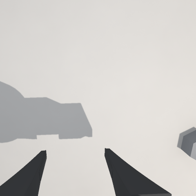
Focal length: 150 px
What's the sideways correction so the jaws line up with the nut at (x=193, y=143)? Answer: right by 13.8 centimeters
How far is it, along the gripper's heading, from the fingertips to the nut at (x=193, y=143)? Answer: 1.4 centimeters
